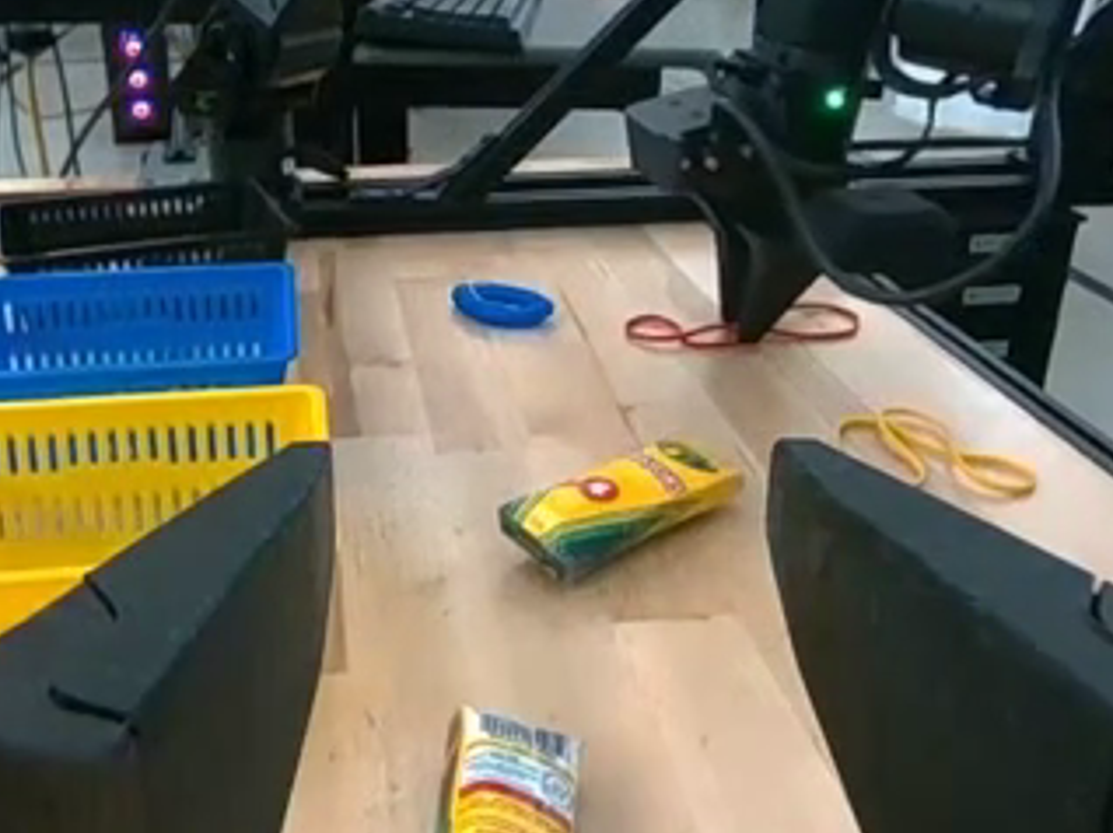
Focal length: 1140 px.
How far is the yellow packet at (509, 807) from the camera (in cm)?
28.1
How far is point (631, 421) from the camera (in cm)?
51.3
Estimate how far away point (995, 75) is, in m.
0.486
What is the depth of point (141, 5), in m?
1.143
